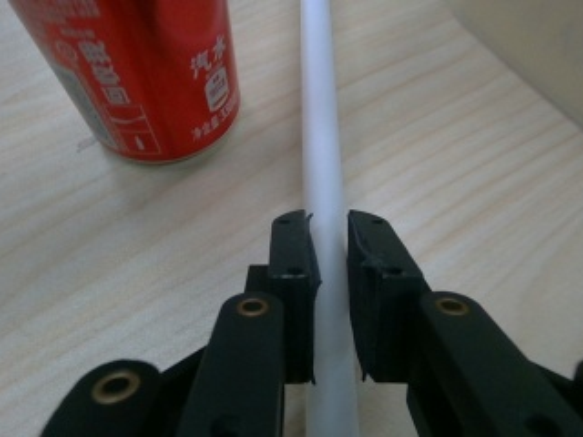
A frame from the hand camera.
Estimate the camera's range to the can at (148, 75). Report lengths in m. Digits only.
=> 0.106
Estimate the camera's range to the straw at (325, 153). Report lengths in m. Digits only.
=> 0.124
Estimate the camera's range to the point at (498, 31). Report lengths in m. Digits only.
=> 0.166
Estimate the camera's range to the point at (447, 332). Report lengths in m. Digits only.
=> 0.062
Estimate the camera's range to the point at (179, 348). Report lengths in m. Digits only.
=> 0.113
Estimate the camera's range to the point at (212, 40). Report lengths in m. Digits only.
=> 0.113
